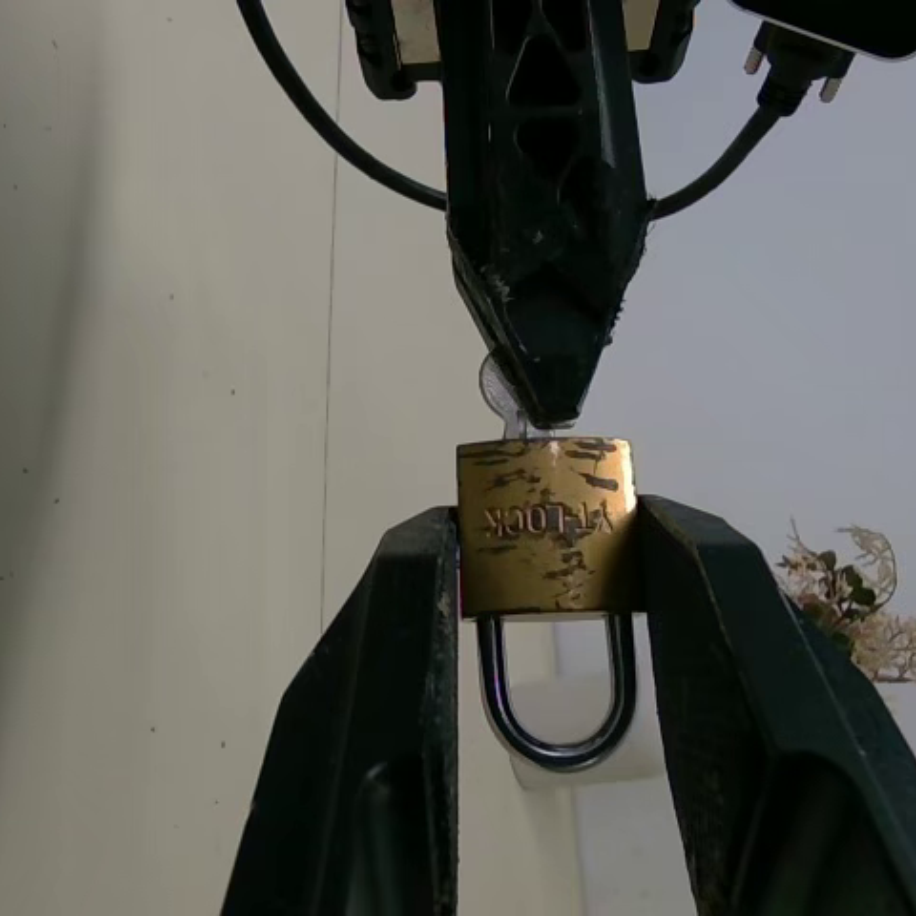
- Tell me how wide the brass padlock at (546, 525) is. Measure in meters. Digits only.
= 0.023
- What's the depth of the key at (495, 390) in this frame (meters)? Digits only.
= 0.107
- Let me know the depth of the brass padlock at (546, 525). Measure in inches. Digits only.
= 3.7
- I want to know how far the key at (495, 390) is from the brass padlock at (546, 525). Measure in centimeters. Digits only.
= 2.3
